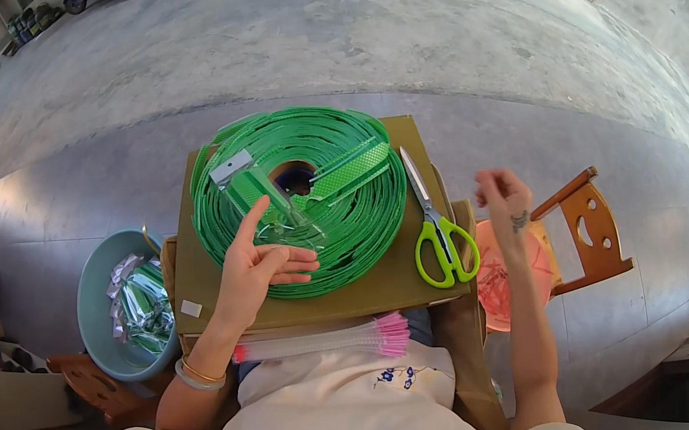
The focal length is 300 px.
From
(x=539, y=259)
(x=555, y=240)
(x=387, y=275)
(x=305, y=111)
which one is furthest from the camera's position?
(x=555, y=240)

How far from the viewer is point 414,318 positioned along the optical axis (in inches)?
18.04

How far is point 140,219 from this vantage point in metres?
1.069

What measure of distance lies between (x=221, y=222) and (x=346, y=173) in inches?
7.52

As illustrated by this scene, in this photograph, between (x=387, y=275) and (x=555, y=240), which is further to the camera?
(x=555, y=240)

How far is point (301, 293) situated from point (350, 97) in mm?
1041

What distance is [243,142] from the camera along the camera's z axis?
0.468 m

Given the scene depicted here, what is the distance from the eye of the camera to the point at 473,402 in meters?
0.312

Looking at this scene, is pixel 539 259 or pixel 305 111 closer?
pixel 305 111

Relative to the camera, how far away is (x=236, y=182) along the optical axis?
1.335 ft

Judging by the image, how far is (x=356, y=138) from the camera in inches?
18.12

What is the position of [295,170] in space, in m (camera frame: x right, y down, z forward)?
(-0.075, -0.069, 0.448)

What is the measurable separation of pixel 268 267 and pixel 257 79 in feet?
4.200

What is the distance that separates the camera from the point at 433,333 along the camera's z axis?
46.8 centimetres

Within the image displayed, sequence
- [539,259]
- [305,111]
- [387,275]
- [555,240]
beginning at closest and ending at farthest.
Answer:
[387,275] < [305,111] < [539,259] < [555,240]

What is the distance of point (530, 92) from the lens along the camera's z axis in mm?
1283

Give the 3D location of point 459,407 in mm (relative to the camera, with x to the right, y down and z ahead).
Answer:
(156, 264, 327)

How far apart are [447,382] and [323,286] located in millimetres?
222

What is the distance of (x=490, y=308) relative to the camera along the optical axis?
0.604 meters

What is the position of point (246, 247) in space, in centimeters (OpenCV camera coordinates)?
(-10.0, 3.2, 29.2)

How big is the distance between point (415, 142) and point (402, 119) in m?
0.059

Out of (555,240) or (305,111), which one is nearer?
(305,111)

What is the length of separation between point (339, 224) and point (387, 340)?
0.169 m
